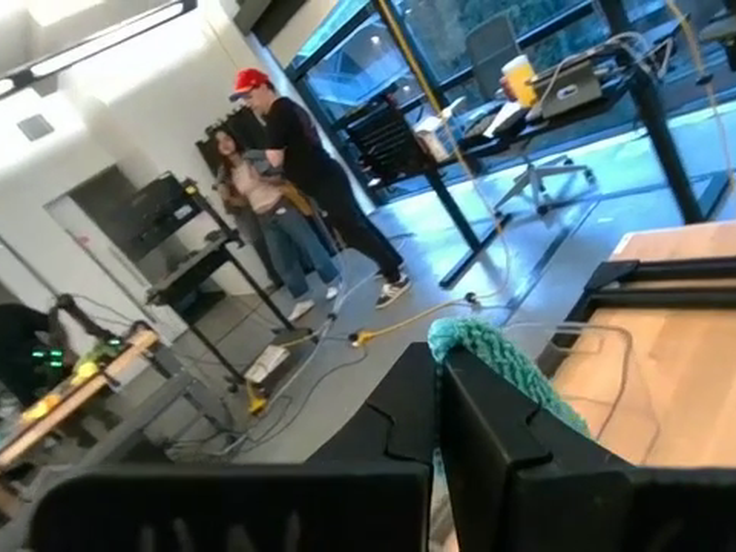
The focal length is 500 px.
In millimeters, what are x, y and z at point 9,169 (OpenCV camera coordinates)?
(-2430, -725, 3488)

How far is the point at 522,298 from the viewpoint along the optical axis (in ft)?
7.99

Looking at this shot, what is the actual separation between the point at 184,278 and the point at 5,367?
112.7cm

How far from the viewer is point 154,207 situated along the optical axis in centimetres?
302.4

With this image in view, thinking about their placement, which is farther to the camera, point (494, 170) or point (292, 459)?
point (494, 170)

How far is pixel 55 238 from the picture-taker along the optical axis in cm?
355.4

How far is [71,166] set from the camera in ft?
11.98

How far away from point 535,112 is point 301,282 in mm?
2511

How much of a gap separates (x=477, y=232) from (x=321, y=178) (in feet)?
3.67

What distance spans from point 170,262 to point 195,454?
1.19 m

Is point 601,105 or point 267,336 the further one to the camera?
point 267,336

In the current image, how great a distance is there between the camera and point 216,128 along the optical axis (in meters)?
3.58

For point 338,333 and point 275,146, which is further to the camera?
point 338,333

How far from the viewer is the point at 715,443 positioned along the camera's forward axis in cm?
41.6

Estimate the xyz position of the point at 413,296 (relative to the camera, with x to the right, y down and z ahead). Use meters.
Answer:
(0.299, 0.135, 3.229)

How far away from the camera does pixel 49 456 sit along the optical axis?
2.78m

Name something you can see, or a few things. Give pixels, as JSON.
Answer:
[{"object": "teal tuft", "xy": [491, 356]}]

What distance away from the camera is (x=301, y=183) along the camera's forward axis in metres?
3.25
